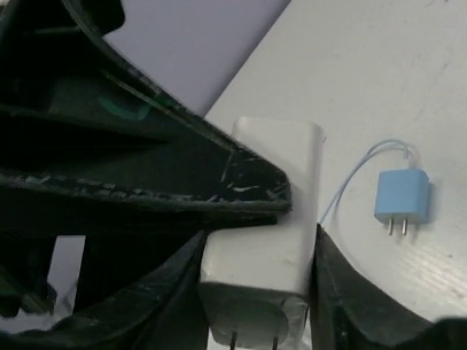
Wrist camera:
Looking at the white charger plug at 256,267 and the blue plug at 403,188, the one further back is the blue plug.
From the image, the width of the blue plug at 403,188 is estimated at 4.5 cm.
